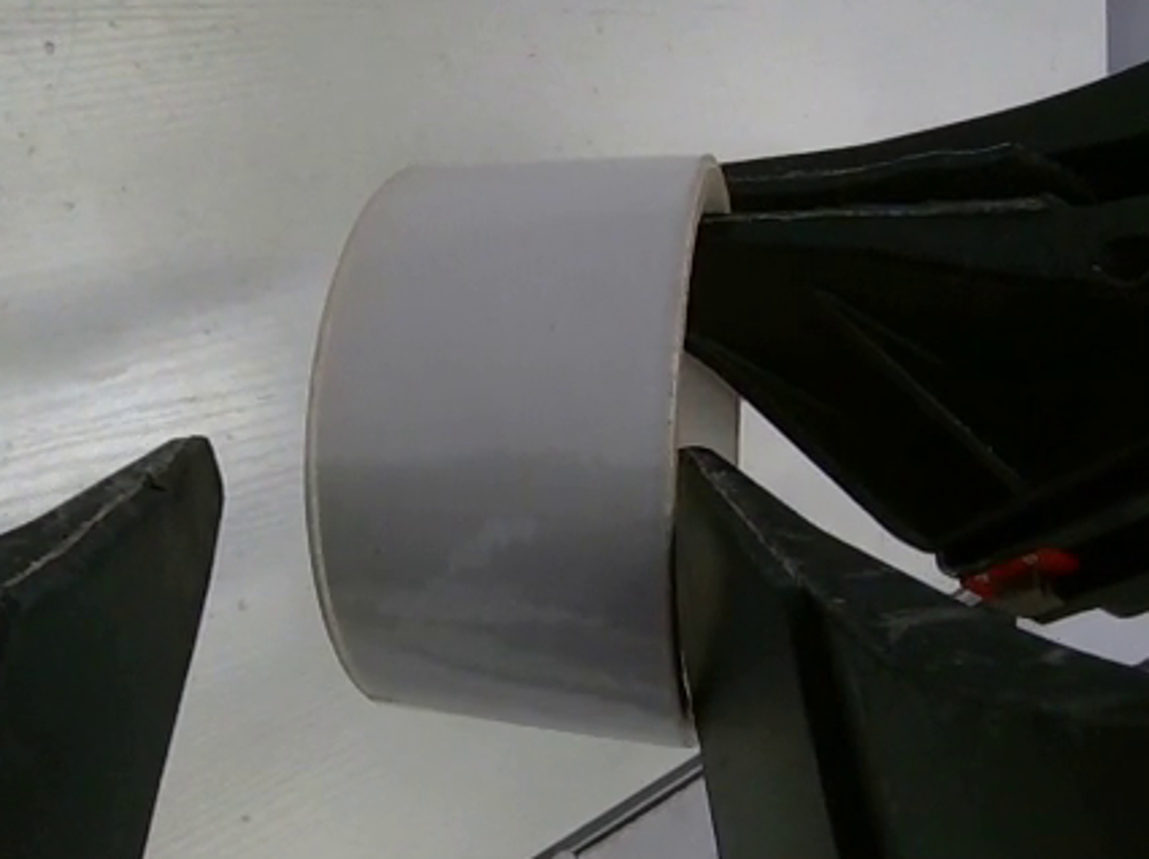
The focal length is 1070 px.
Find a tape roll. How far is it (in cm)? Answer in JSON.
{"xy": [509, 398], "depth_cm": 12.8}
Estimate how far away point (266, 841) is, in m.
0.32
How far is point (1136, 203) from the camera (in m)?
0.15
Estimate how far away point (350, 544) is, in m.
0.14
